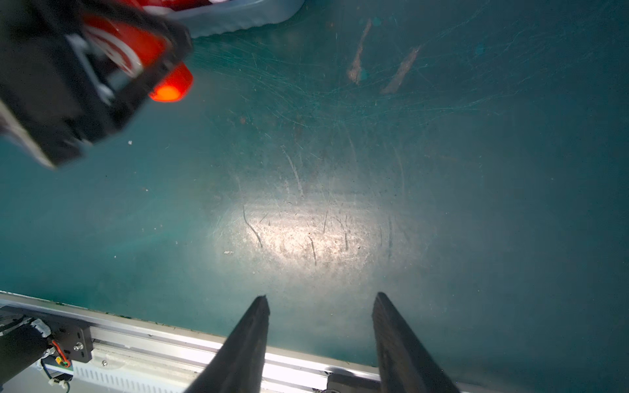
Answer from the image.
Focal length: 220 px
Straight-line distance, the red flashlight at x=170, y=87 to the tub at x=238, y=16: 0.09 meters.
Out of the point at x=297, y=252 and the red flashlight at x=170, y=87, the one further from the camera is the point at x=297, y=252.
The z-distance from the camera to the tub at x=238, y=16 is 0.20 meters.
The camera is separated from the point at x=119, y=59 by 0.12 meters.
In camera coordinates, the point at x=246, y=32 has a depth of 0.24 meters.
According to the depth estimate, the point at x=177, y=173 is 0.29 meters from the camera.
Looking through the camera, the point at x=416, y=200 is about 0.24 meters away.
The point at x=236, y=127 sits 0.27 meters from the camera.
